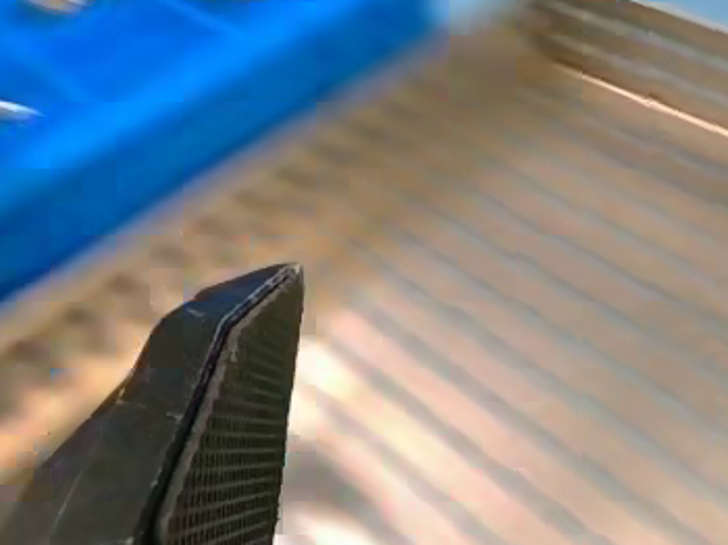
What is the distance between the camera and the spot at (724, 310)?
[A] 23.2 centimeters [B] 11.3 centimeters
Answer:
[A]
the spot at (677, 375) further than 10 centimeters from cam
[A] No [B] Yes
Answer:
[B]
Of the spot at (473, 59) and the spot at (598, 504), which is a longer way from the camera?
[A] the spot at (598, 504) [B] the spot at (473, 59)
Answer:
[B]
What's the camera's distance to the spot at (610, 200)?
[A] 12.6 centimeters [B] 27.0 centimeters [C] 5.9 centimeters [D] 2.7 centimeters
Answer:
[B]
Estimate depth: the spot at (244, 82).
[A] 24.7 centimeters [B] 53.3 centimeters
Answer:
[A]
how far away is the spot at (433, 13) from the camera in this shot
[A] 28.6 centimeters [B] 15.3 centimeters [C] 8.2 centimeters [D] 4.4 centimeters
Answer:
[A]
